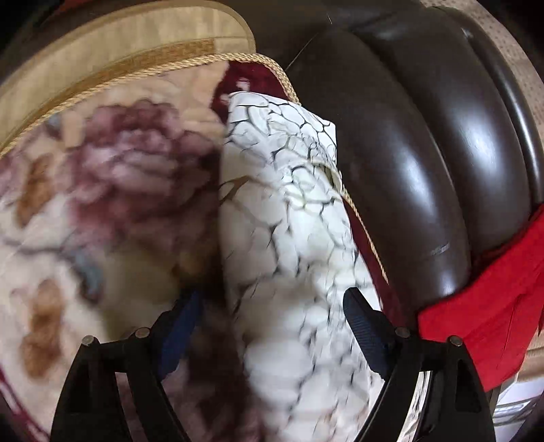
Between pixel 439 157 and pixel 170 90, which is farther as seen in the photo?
pixel 439 157

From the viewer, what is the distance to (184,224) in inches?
6.08

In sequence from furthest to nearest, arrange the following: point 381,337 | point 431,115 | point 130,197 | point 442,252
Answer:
point 442,252 > point 431,115 > point 130,197 > point 381,337

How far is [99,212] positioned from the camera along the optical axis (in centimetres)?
11.9

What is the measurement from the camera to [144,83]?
0.136 m

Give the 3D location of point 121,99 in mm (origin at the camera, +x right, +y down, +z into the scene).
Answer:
(-143, -128, 129)

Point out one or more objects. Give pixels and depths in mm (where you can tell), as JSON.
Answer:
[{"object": "garment", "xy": [289, 221]}, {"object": "floral blanket", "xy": [102, 190], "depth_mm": 123}]

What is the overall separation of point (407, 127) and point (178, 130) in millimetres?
323

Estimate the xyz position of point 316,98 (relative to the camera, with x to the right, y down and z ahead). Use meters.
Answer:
(0.067, -0.199, 0.258)

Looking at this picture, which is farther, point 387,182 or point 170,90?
point 387,182

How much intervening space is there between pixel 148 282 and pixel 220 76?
224 millimetres

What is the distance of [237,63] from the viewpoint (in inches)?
7.61

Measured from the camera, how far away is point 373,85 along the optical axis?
24.1cm

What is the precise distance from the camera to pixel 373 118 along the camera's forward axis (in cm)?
24.9

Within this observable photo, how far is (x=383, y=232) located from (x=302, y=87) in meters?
0.254

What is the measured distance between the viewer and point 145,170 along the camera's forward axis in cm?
14.6

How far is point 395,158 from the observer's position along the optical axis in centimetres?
25.9

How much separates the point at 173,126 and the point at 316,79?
8.82 inches
